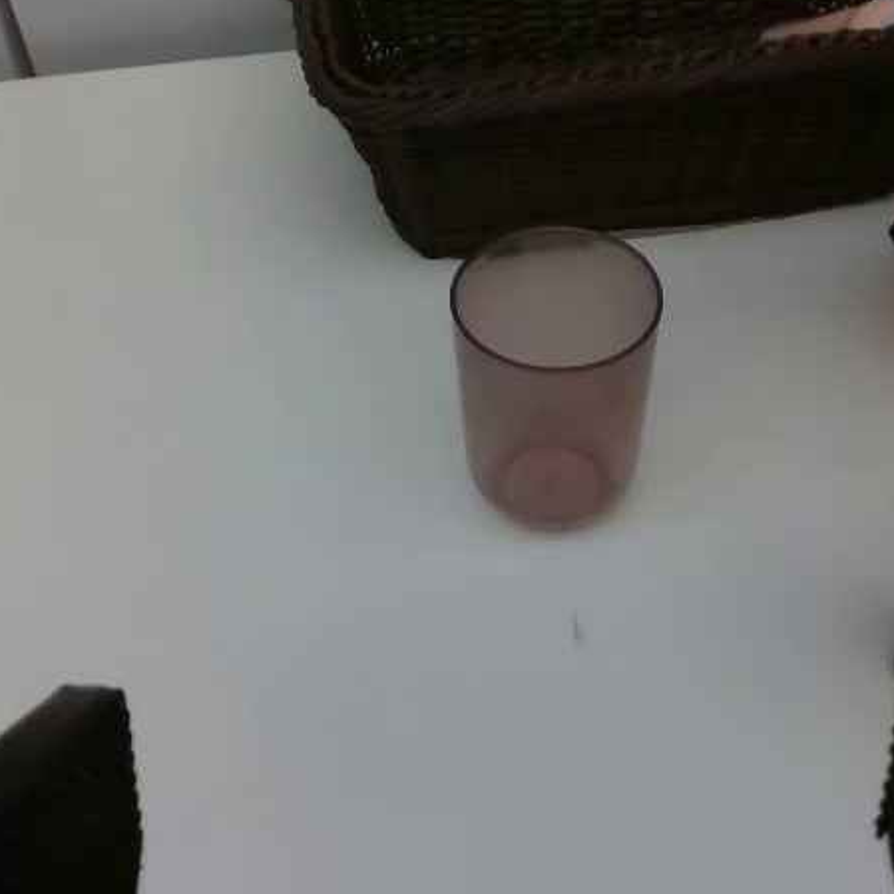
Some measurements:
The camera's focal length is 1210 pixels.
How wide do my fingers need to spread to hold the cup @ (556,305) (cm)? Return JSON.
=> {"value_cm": 6.3}
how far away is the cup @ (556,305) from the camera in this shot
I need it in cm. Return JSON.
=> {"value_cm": 42.8}
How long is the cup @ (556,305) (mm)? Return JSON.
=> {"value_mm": 108}
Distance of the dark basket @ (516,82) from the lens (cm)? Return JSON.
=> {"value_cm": 46.6}
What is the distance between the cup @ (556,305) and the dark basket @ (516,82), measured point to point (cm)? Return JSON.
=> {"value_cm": 9.7}
